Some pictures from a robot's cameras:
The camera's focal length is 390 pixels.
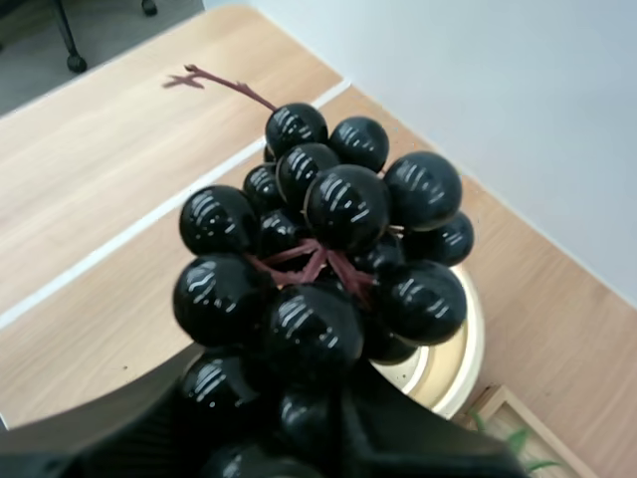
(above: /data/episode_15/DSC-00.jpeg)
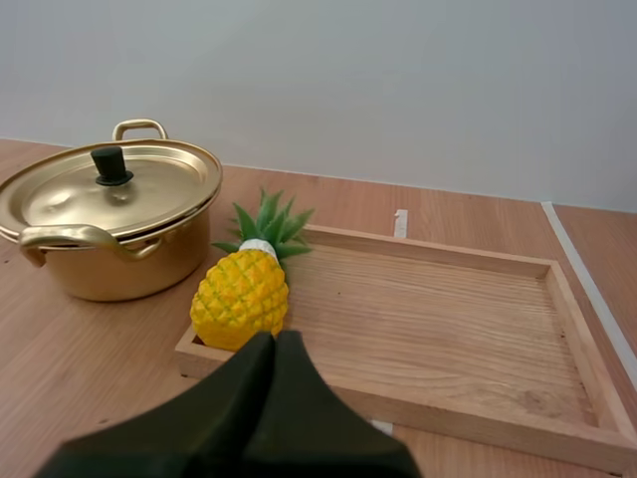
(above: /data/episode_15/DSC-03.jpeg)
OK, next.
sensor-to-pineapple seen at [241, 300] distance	222 millimetres
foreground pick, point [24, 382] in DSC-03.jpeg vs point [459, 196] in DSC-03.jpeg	point [24, 382] in DSC-03.jpeg
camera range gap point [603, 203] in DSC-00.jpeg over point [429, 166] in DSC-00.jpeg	200 millimetres
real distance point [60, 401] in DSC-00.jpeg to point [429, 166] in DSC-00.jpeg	346 millimetres
